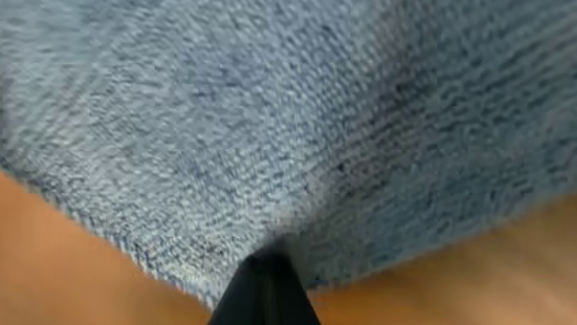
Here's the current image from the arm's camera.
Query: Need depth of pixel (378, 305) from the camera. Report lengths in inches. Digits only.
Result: 4.0
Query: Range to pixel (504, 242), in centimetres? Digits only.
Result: 8.9
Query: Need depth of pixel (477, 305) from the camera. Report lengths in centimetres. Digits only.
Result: 9.8
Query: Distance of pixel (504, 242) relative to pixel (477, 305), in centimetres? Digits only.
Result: 1.8
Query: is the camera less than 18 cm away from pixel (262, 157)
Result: Yep
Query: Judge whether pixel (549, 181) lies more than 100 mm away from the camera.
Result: Nope
